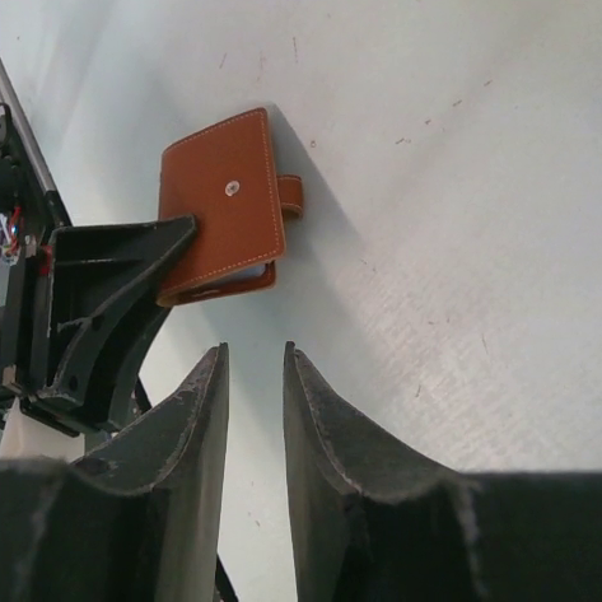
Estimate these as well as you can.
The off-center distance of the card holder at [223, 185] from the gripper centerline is 2 cm left.
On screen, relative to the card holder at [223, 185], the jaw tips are lower.
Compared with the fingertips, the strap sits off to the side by 2 cm right.
